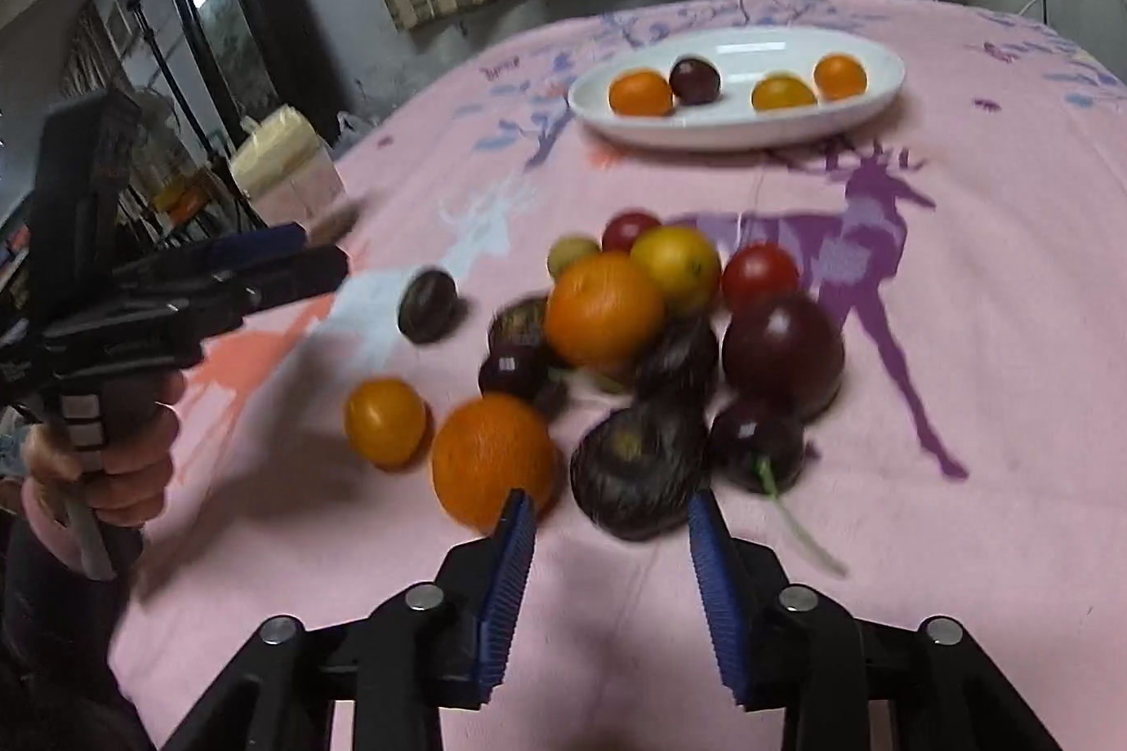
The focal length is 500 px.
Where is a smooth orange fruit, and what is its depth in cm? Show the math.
Position in the image: (603, 308)
Opposite edges: (559, 354), (644, 270)
Size in the image = √((644 − 559)² + (354 − 270)²) = 120 px
Actual size ≈ 4.1 cm
Distance from the camera = focal length × actual size ÷ size in the image = 500 × 4.1 ÷ 120 = 17.1 cm
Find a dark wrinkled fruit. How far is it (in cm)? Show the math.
Position in the image: (634, 470)
Opposite edges: (638, 402), (638, 540)
Size in the image = 540 − 402 = 138 px
Actual size ≈ 4.2 cm
Distance from the camera = focal length × actual size ÷ size in the image = 500 × 4.2 ÷ 138 = 15.2 cm
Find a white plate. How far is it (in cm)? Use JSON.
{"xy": [743, 54], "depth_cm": 38.2}
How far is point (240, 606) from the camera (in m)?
0.16
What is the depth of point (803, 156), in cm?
26.3
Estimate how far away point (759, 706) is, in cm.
6.5
